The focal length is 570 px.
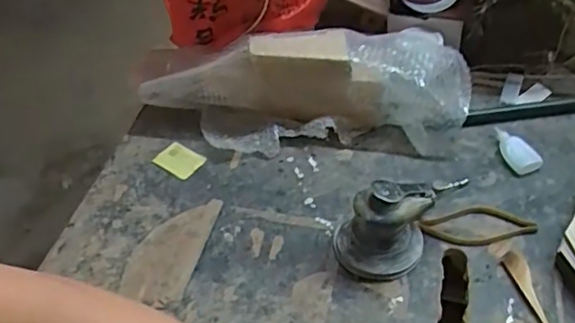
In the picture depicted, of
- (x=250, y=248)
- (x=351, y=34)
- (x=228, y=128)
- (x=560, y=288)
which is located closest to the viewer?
(x=560, y=288)

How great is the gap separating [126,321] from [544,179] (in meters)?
0.714

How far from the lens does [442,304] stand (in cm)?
71.1

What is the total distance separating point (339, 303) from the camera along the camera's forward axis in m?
0.718

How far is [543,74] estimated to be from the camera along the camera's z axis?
97.8 centimetres

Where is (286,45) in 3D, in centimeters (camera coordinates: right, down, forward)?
(-0.1, -17.8, 87.6)

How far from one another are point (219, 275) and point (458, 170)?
15.49 inches

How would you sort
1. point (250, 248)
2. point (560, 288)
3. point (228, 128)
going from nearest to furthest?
1. point (560, 288)
2. point (250, 248)
3. point (228, 128)

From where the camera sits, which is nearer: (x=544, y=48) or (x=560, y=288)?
(x=560, y=288)

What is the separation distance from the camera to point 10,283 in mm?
291

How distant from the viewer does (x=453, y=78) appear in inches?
34.58

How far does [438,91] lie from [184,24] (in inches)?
16.16

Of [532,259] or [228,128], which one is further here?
[228,128]

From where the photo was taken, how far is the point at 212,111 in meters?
0.979

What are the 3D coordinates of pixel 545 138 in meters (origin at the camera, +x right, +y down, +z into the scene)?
(0.403, -0.036, 0.887)

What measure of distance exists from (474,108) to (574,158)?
0.176 meters

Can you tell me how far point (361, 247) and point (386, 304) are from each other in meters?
0.076

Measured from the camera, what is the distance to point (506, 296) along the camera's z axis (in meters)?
0.707

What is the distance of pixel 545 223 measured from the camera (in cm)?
77.9

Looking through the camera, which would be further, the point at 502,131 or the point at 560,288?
the point at 502,131

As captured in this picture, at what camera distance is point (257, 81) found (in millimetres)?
923

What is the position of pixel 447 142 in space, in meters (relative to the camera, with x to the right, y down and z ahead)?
(0.252, -0.031, 0.898)

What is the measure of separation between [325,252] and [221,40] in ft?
1.287
